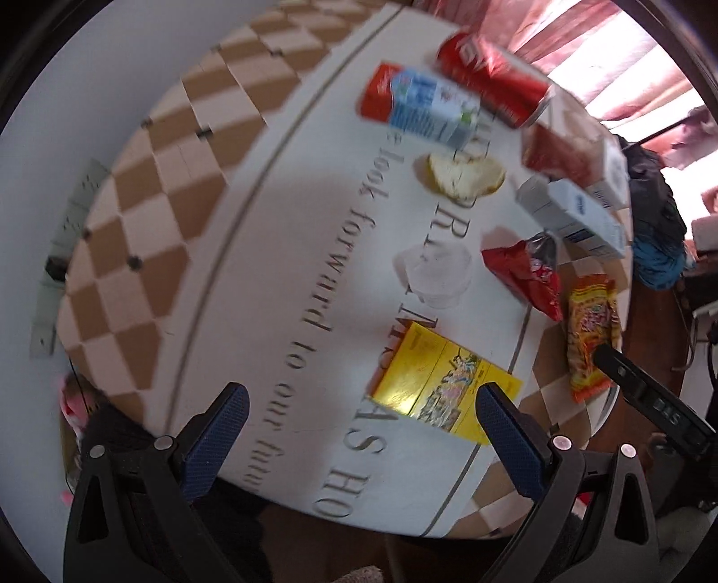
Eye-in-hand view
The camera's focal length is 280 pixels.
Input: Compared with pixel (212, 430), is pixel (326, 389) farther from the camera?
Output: yep
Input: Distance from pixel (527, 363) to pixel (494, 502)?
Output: 12.4 centimeters
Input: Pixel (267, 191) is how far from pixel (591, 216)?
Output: 25.8 centimeters
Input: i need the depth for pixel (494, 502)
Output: 16.7 centimeters
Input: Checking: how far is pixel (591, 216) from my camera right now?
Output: 16.4 centimeters
